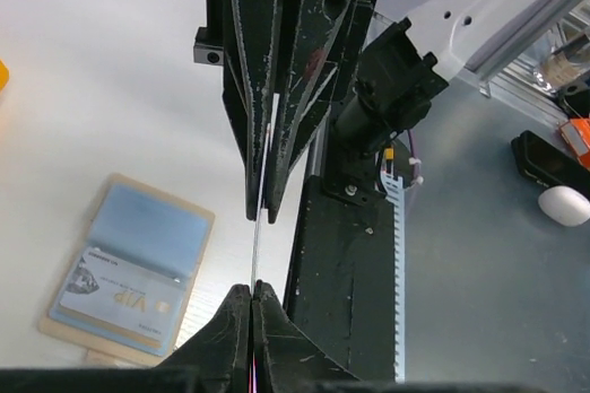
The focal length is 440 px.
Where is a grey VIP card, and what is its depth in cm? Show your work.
Position in the image: (114, 294)
Opposite edges: (69, 276), (178, 319)
Size in the image = √((178 − 69)² + (319 − 276)²) = 117 px
Real size ≈ 9.5 cm
Depth = focal length × real size / size in the image = 440 × 9.5 / 117 = 35.7 cm
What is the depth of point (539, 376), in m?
0.513
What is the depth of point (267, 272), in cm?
43.2
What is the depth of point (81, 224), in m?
0.379
